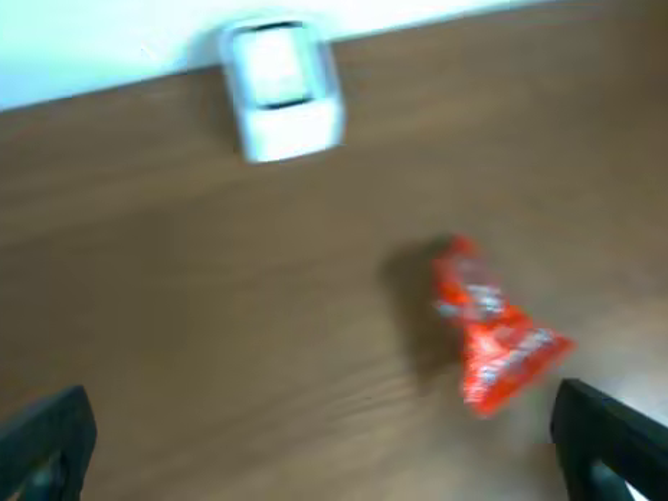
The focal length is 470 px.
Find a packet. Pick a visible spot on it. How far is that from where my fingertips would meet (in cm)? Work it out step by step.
Where the fingertips would meet: pixel (321, 407), depth ≈ 9.5 cm
Packet: pixel (488, 346), depth ≈ 41.9 cm
Forward = object depth - fingertip depth = 41.9 - 9.5 = 32.4 cm
Right of the fingertips ≈ 14.7 cm
Down from the fingertips ≈ 5.9 cm
Straight-line distance = sqrt(forward^2 + right^2 + down^2) = sqrt(32.4^2 + 14.7^2 + 5.9^2) = 36.1 cm
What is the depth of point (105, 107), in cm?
50.9
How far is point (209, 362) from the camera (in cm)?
43.9
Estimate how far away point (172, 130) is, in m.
0.510
